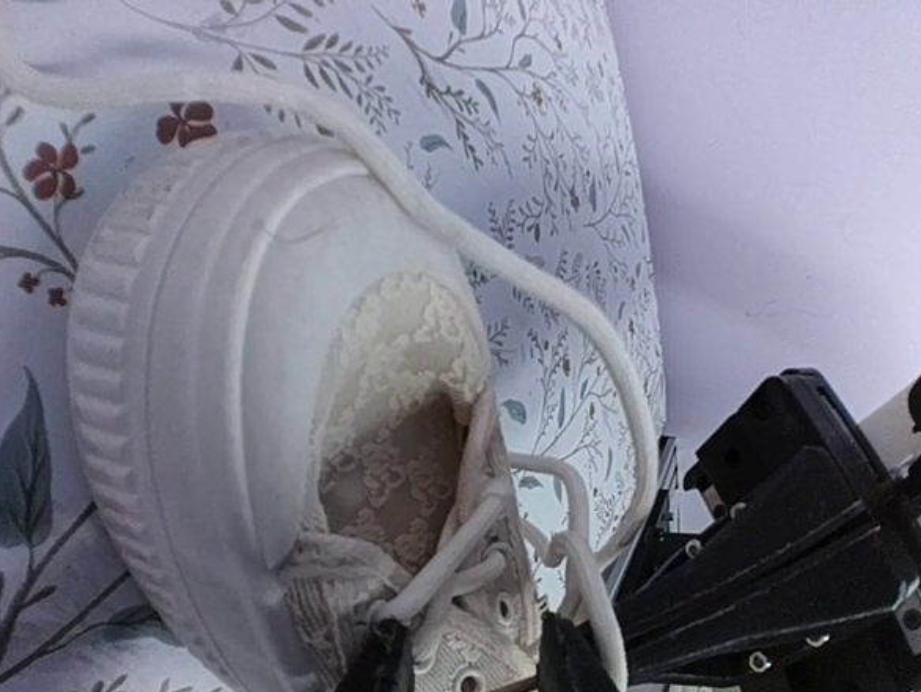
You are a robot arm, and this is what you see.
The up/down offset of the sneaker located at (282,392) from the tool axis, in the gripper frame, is 54 millimeters up.
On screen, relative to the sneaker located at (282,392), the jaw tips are lower.
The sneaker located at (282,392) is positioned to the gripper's left.
